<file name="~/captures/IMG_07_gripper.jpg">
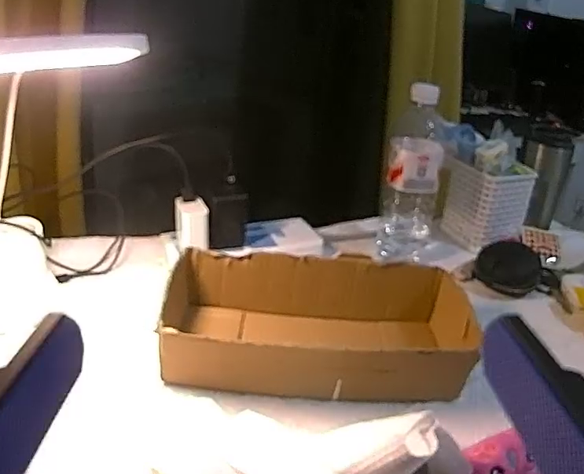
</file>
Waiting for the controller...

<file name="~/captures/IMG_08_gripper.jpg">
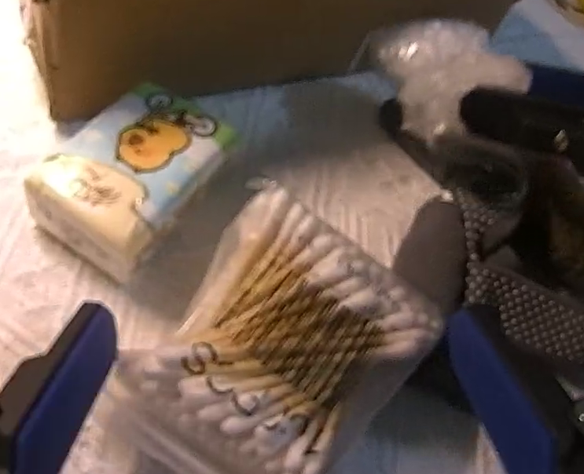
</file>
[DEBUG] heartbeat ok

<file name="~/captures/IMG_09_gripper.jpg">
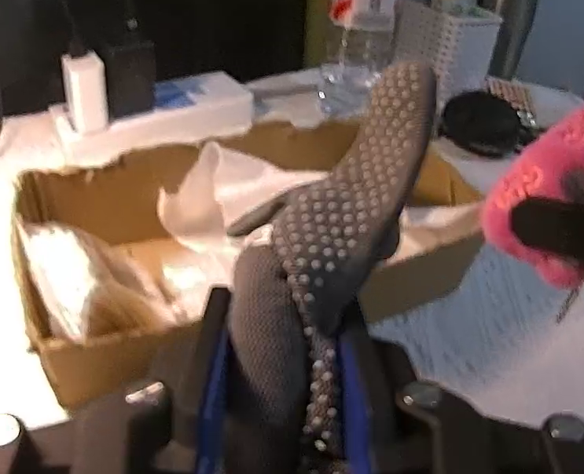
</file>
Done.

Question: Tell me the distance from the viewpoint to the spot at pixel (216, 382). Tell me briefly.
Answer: Approximately 8.9cm.

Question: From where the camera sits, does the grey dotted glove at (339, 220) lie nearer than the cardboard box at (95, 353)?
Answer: yes

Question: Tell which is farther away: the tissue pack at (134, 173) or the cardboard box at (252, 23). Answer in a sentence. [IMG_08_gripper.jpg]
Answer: The cardboard box sits farther back.

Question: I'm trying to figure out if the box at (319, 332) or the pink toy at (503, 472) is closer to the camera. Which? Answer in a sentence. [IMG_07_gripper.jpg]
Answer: The nearer one is the pink toy.

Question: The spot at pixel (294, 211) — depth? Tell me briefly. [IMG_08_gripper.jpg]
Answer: Approximately 13.8cm.

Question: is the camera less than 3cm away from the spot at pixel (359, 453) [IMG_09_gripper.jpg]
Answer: no

